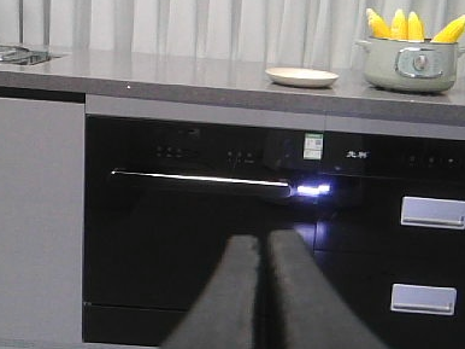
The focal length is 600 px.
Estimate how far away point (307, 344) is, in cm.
7.9
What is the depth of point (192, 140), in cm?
143.7
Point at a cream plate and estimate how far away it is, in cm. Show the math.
Position in the image: (292, 76)
Opposite edges: (267, 74), (335, 80)
Apparent span = √((335 − 267)² + (80 − 74)²) = 68 px
Real span ≈ 17.3 cm
Distance from the camera = focal length × real span / apparent span = 600 × 17.3 / 68 = 152.6 cm
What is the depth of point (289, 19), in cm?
197.2
